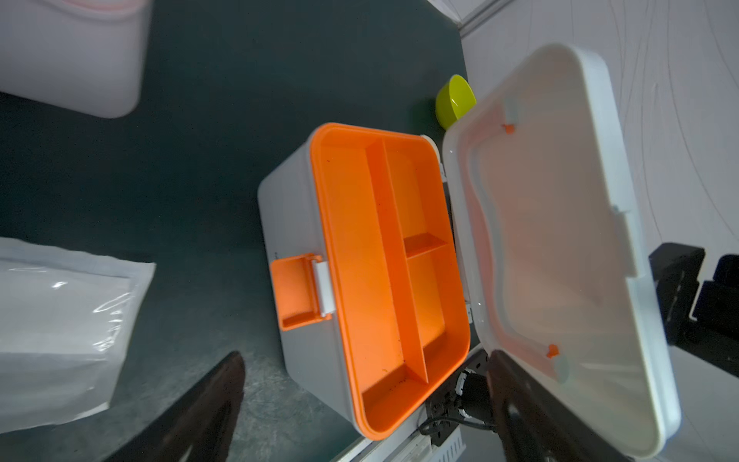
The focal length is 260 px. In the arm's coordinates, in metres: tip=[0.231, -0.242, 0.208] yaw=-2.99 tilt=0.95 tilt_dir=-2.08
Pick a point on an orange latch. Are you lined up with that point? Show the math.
Orange latch: pixel (296, 292)
Going straight down, the gripper lands at: (228, 321)
Offset right in the image: about 0.014 m
Offset up in the image: about 0.025 m
Image right, in the arm's axes = (cos(yaw), sin(yaw)) = (cos(-2.99), sin(-2.99)) = (-0.989, -0.151)
Image up, in the arm's axes = (-sin(yaw), cos(yaw)) = (0.151, -0.989)
Move = offset right * image right + offset up * image up = 0.014 * (-0.989, -0.151) + 0.025 * (0.151, -0.989) = (-0.010, -0.027) m
New position = tip + move = (0.231, -0.242) + (-0.010, -0.027) = (0.221, -0.269) m
Length of the move = sqrt((-0.010)^2 + (-0.027)^2) = 0.029 m
Lined up (within 0.02 m)? 0.029 >= 0.02, so no
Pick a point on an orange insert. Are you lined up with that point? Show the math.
Orange insert: pixel (360, 240)
Going straight down, the gripper lands at: (228, 321)
Offset right in the image: about 0.072 m
Offset up in the image: about 0.066 m
Image right, in the arm's axes = (cos(yaw), sin(yaw)) = (cos(-2.99), sin(-2.99)) = (-0.989, -0.151)
Image up, in the arm's axes = (-sin(yaw), cos(yaw)) = (0.151, -0.989)
Move = offset right * image right + offset up * image up = 0.072 * (-0.989, -0.151) + 0.066 * (0.151, -0.989) = (-0.061, -0.076) m
New position = tip + move = (0.231, -0.242) + (-0.061, -0.076) = (0.170, -0.318) m
Length of the move = sqrt((-0.061)^2 + (-0.076)^2) = 0.097 m
Lined up (within 0.02 m)? 0.097 >= 0.02, so no
